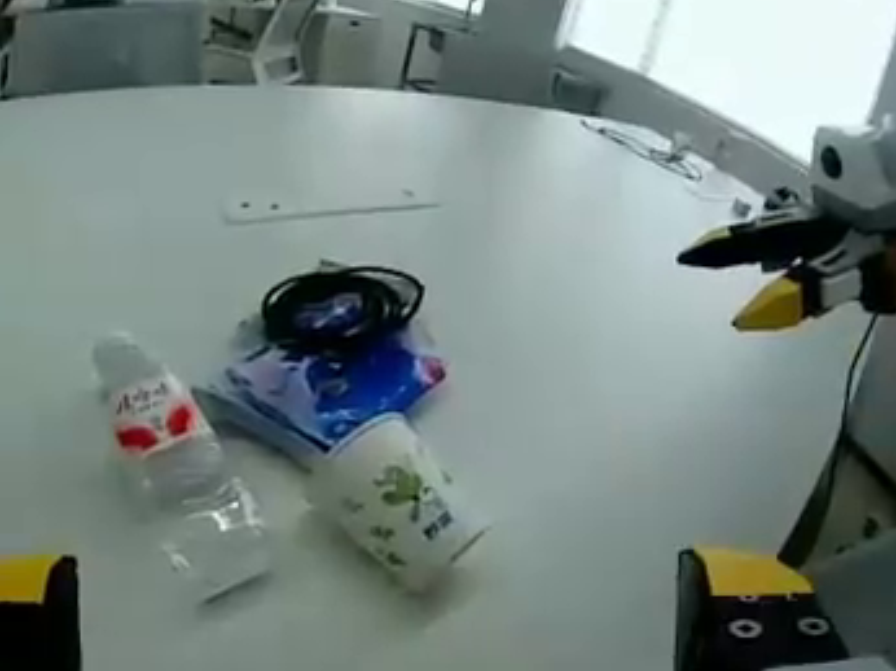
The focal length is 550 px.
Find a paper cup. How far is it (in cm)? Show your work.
Pixel: (381, 488)
Endpoints: (358, 539), (435, 462)
Apparent span = √((435 - 358)² + (539 - 462)²) = 109 px
Physical span ≈ 5.6 cm
Distance = focal length × physical span / apparent span = 550 × 5.6 / 109 = 28.3 cm
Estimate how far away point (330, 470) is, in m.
0.274
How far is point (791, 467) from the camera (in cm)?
41.5
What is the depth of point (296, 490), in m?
0.315
